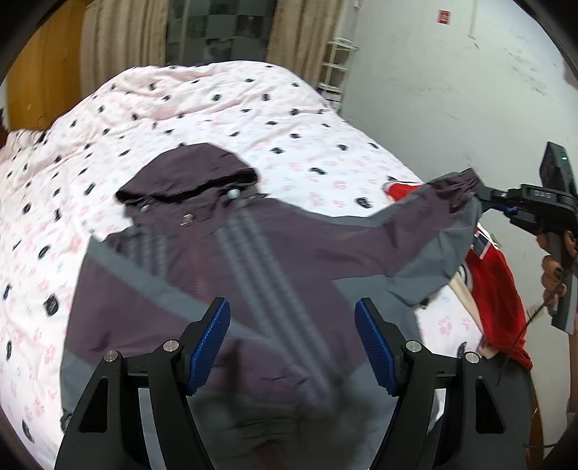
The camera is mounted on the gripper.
Q: Which object has the greater depth, the bed near column 217, row 109 or the surface at column 220, row 171?
A: the bed near column 217, row 109
Q: Depth of the surface at column 365, row 112 from the viewer?
A: 146.7 centimeters
Q: Work out how far the surface at column 220, row 171 is from the bed near column 217, row 109.
A: 44.0 centimeters
Q: how far apart the surface at column 400, row 130 and the surface at column 331, row 172
A: 121.2 centimeters
Q: what is distance of the surface at column 388, row 121 to the camera
A: 129.0 centimeters
Q: Are the camera and the surface at column 400, row 130 separated by more than 56 centimeters? (Y/N)
A: Y
Q: Along the viewing direction, how far away is the surface at column 478, row 279?
A: 25.0 centimeters
Q: As seen in the photo, which lies farther from the camera: the surface at column 337, row 392 or the surface at column 331, row 172?
A: the surface at column 331, row 172
